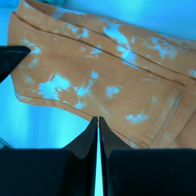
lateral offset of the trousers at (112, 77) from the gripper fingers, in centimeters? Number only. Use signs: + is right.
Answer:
+2.6
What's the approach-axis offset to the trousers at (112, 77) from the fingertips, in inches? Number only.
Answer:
5.2
